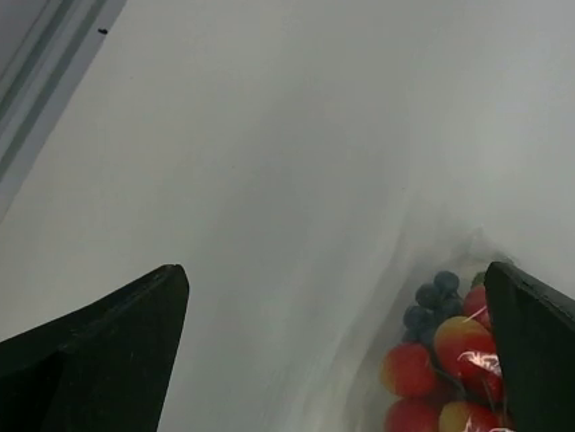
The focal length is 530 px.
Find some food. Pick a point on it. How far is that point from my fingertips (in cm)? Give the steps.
Where the fingertips would meet: at (334, 277), depth ≈ 14.9 cm
Food: at (409, 376), depth ≈ 34.9 cm
Ahead = object depth - fingertip depth = 34.9 - 14.9 = 20.0 cm
Right of the fingertips ≈ 5.1 cm
Down from the fingertips ≈ 9.2 cm
Total distance = √(ahead² + right² + down²) = √(20.0² + 5.1² + 9.2²) = 22.6 cm
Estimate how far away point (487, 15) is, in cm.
47.8
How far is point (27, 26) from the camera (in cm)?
42.3
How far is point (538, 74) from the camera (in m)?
0.474
